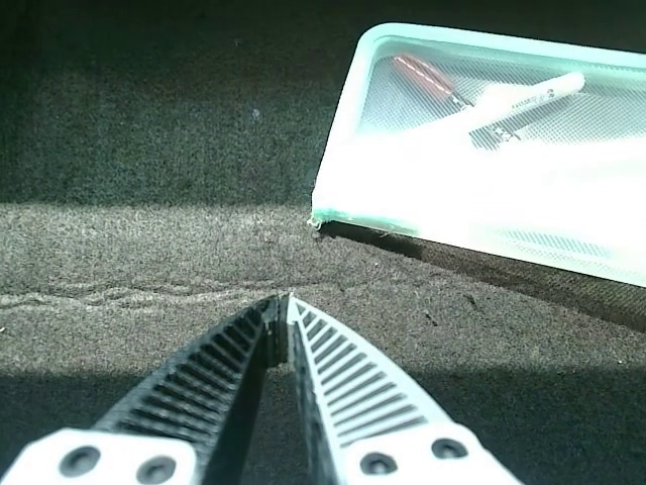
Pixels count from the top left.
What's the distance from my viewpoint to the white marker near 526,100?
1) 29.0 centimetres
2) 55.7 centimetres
1) 29.0 centimetres
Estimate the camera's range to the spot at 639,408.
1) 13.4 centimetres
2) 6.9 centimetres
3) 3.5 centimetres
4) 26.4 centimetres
4) 26.4 centimetres
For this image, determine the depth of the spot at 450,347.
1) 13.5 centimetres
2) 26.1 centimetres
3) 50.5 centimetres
2) 26.1 centimetres
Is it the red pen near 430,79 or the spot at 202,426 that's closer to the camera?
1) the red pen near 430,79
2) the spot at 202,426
2) the spot at 202,426
